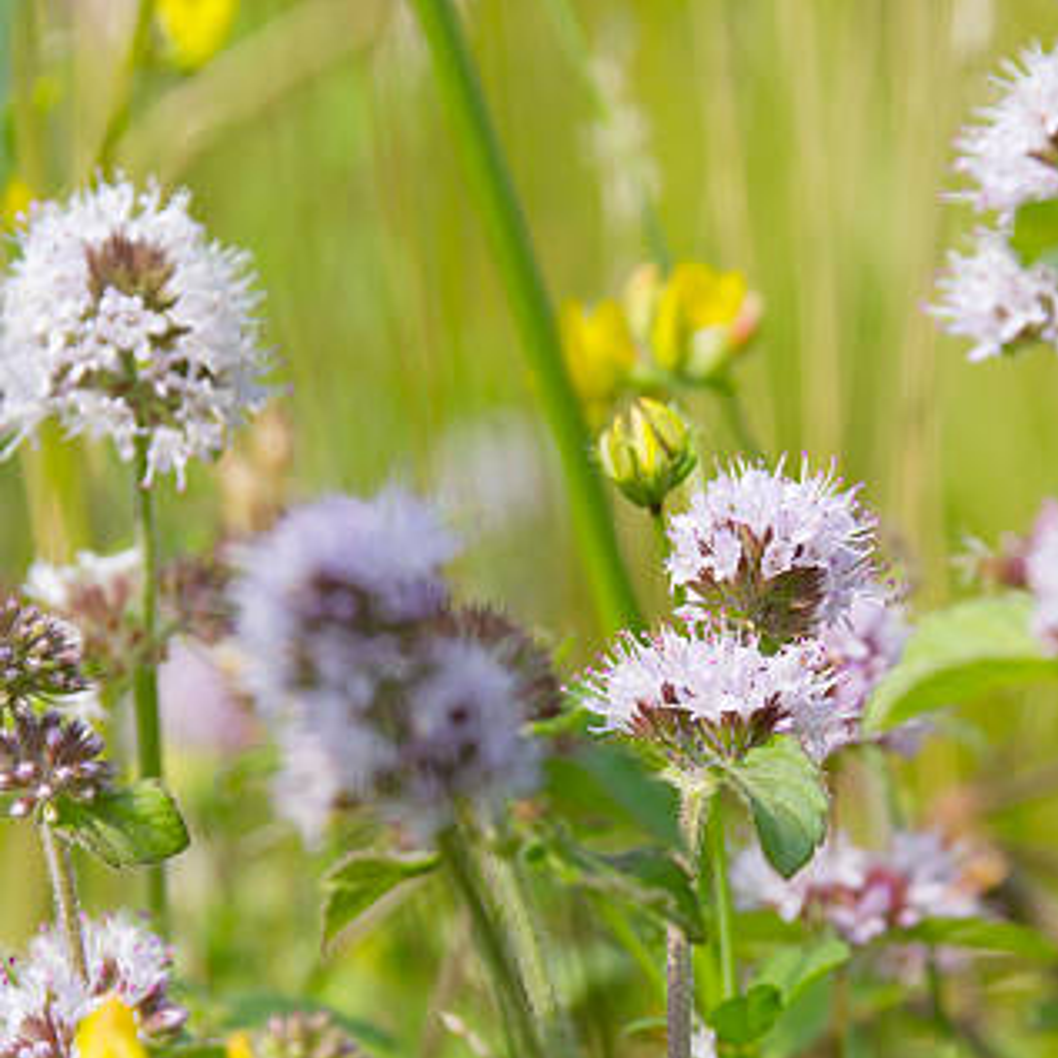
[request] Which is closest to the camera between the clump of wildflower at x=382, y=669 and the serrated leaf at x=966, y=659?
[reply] Of the serrated leaf at x=966, y=659 and the clump of wildflower at x=382, y=669, the one nearer the lens is the clump of wildflower.
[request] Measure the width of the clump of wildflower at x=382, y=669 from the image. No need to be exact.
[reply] For the clump of wildflower at x=382, y=669, the width is 1 inch.
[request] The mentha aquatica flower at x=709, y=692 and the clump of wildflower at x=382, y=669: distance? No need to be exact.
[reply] The distance from the mentha aquatica flower at x=709, y=692 to the clump of wildflower at x=382, y=669 is 3 inches.
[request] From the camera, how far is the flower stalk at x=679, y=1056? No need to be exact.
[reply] The estimated depth of the flower stalk at x=679, y=1056 from the camera is 14 inches.
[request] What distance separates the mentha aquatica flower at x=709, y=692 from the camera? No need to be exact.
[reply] The distance from the camera to the mentha aquatica flower at x=709, y=692 comes out to 14 inches.
